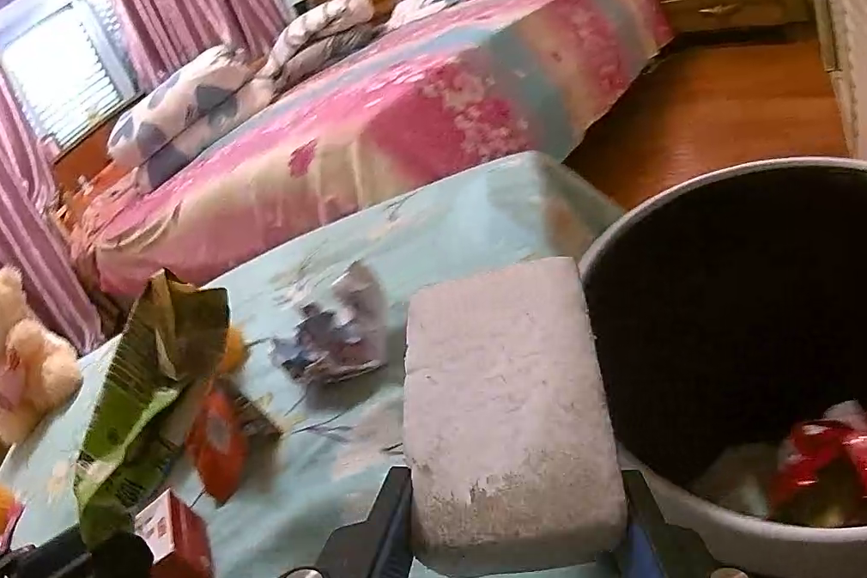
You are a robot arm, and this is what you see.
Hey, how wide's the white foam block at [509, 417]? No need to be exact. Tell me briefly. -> roughly 4 cm
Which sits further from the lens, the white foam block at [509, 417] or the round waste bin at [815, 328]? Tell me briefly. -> the round waste bin
